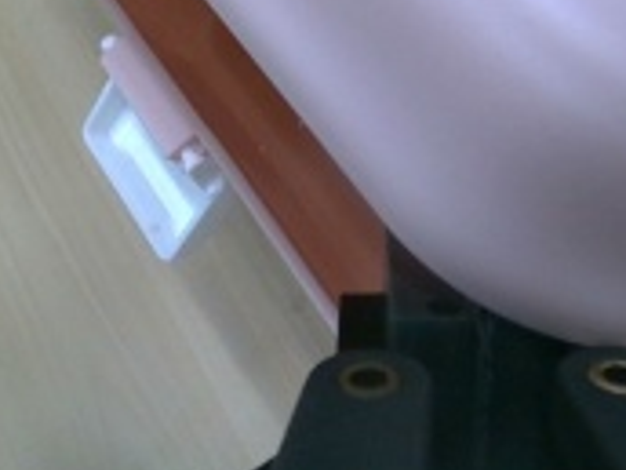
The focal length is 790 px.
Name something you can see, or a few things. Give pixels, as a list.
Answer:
- latch (143, 154)

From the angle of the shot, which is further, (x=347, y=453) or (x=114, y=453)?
(x=114, y=453)

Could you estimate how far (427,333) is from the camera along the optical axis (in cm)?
8.6

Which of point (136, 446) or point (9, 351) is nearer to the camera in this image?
point (136, 446)

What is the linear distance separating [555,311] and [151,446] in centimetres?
23.4

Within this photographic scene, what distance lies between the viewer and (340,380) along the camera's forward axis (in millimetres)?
75

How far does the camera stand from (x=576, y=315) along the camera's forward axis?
0.283 feet

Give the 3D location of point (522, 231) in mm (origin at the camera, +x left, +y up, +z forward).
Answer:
(-22, 0, 83)

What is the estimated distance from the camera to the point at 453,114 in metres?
0.08

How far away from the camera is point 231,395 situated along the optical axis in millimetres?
290

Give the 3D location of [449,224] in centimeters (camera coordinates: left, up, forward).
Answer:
(-1.6, 0.1, 8.8)

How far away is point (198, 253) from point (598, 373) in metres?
0.24

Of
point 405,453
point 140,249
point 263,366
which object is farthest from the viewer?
point 140,249

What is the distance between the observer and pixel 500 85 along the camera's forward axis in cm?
7.7

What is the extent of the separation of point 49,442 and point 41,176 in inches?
4.18

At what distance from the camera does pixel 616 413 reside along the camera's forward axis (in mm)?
68

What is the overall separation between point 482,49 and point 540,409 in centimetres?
3.9

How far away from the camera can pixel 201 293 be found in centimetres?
30.2
